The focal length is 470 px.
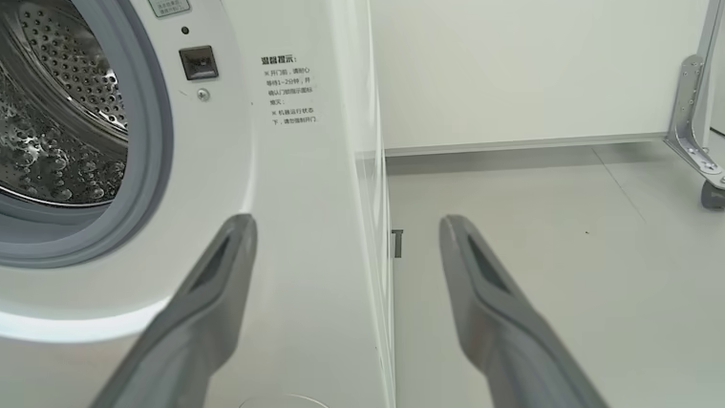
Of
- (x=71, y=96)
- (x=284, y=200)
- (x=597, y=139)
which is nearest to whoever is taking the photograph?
(x=284, y=200)

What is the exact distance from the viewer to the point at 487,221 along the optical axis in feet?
2.92

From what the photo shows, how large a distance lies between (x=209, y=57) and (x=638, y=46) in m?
0.84

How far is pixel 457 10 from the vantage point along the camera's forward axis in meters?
0.85

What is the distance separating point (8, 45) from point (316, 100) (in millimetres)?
605

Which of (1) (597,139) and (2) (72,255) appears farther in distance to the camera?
(1) (597,139)

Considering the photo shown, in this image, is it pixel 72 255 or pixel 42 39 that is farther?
pixel 42 39

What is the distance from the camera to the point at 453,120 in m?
0.96

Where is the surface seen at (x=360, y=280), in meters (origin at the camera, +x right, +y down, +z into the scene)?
(-0.002, 0.061, 0.373)

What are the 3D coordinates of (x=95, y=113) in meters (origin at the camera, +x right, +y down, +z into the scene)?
(-0.408, -0.140, 0.688)

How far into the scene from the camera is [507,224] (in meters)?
0.89

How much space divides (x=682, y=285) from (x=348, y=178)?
632 mm

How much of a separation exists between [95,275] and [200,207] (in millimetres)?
135

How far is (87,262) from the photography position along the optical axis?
39.3cm

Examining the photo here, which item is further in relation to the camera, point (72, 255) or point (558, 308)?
point (558, 308)

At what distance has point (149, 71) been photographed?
0.30 m

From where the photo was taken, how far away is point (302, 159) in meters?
0.32

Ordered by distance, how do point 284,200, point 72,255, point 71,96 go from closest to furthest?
point 284,200
point 72,255
point 71,96

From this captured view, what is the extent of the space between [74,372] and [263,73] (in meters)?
0.38

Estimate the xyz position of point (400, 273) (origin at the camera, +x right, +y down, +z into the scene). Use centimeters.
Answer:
(6.3, 11.9, 80.0)

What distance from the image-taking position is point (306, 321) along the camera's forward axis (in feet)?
1.31

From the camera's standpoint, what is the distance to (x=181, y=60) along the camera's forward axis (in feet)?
0.99

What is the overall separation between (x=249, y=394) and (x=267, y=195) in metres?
0.24
